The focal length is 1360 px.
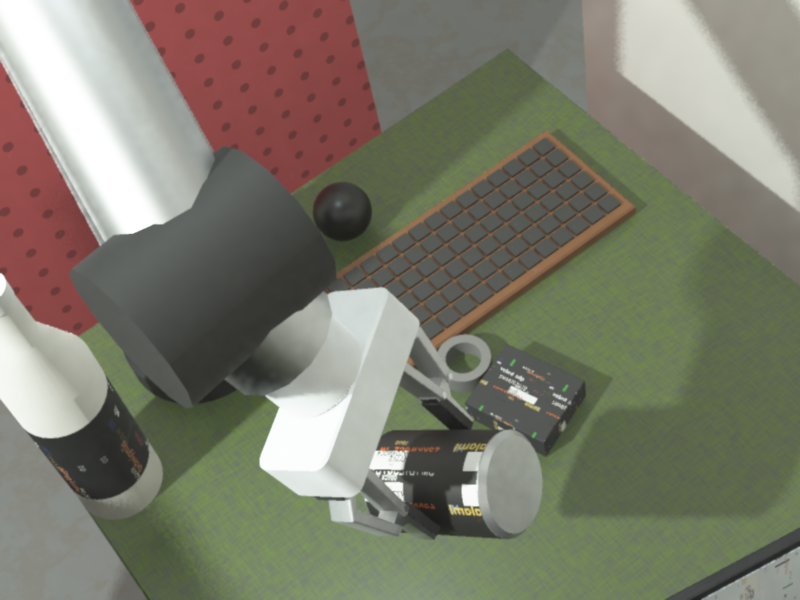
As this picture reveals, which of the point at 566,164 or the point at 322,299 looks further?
the point at 566,164

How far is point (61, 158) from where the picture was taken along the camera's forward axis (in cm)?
78.1

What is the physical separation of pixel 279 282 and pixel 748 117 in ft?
2.36

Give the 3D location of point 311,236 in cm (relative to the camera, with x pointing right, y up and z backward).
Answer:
(-5.0, 3.6, -76.6)

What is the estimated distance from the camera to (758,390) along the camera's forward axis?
115.5 centimetres

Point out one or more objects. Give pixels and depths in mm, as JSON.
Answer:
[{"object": "keyboard", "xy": [491, 239], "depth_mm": 1266}, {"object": "ball", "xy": [342, 211], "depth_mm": 1268}]

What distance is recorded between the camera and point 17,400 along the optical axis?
1.02 m

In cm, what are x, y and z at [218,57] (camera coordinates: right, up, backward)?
(-22.5, 30.1, -168.6)

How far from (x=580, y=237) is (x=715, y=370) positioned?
179 mm

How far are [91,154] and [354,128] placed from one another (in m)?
1.19

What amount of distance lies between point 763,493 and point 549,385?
0.641 ft

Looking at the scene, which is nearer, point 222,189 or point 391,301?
point 222,189

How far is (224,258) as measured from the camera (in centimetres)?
74.4

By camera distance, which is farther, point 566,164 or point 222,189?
point 566,164

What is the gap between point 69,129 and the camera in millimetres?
762

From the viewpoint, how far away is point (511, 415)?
3.763ft

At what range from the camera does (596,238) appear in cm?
126.1

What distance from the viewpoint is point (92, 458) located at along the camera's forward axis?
109.2 centimetres
